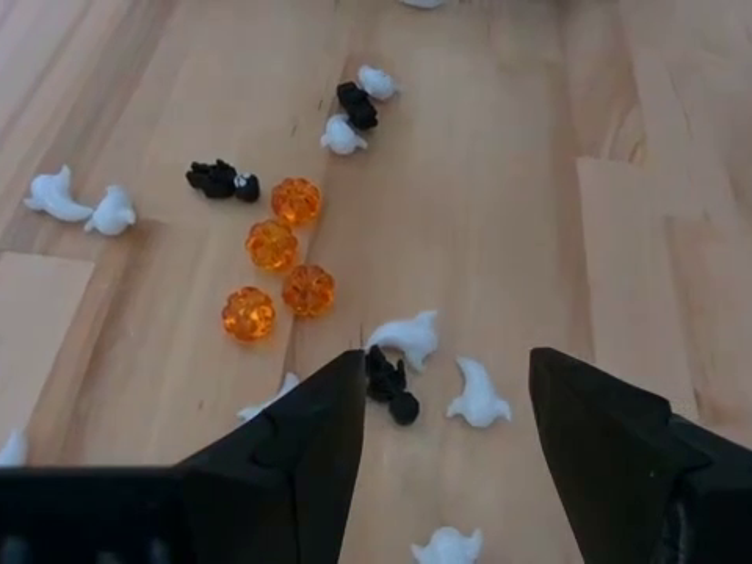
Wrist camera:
Prompt: Quick one: depth of the white ghost located at (406, 336)? Use inches. Format: JSON
Response: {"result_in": 8.6}

Prompt: Tell me if the small orange bead located at (309, 284) is wider than 0.4 inches. Format: JSON
Response: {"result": true}

